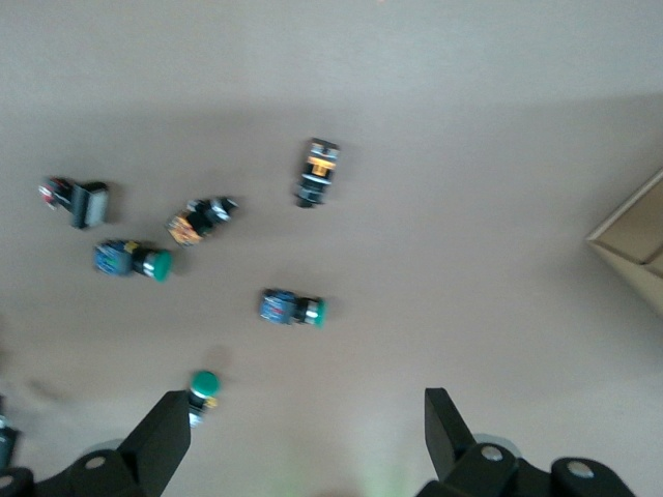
Is the distance from the camera to the spot at (511, 379) greater than the distance to the spot at (546, 46)?
Yes
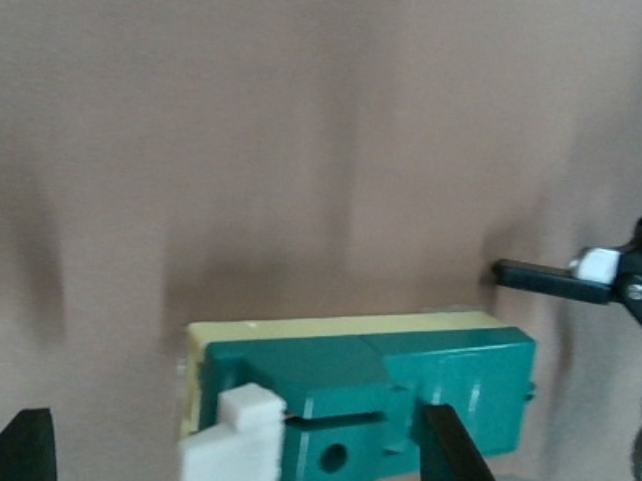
Is the distance from the camera to the spot at (345, 213) greater than the distance to the spot at (575, 118)?
No
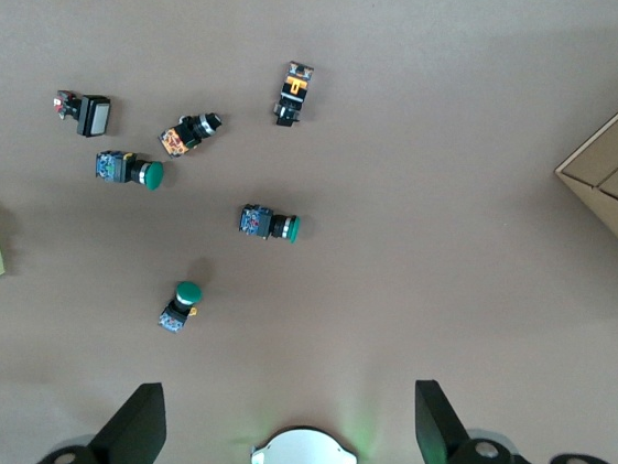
Is the distance from the camera to the spot at (359, 140) greater than the distance to the spot at (360, 293)?
No
